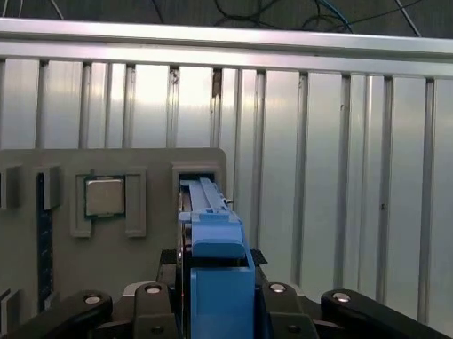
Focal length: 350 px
Input: Would you say the small silver chip is wider than 6.8 cm?
Output: No.
Input: If the gray tray at column 152, row 169 had to go to where the small silver chip at column 106, row 198 is, what would the move be in the camera's left/right, up/down and forward/back directions?
Output: 3.9 cm to the left, 2.4 cm down, 0.9 cm back.
